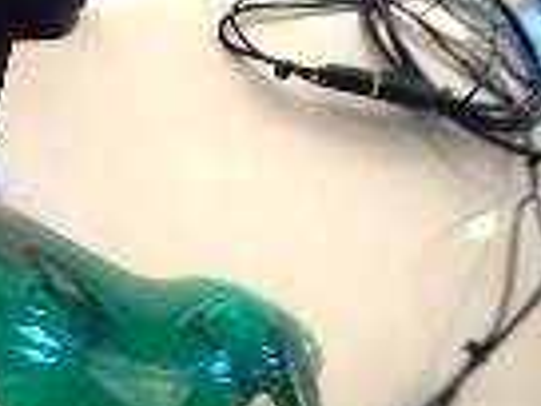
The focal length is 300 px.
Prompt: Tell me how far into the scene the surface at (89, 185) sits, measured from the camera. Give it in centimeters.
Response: roughly 17.7 cm

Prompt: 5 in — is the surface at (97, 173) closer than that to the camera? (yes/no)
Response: no

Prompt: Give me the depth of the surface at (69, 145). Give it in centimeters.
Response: roughly 18.5 cm

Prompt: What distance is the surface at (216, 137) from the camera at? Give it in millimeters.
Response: roughly 186 mm

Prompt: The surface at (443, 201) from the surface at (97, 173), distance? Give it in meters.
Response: roughly 0.222 m

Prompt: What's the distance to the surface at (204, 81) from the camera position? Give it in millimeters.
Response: roughly 197 mm

